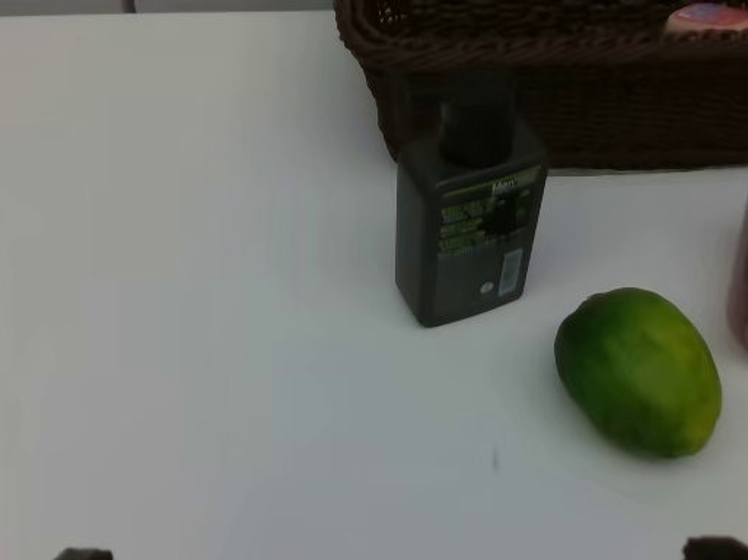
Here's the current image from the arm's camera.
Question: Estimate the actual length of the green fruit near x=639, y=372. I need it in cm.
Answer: ~7.2 centimetres

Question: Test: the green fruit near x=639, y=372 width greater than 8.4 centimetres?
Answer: no

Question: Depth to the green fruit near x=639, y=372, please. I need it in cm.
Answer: ~32.8 centimetres

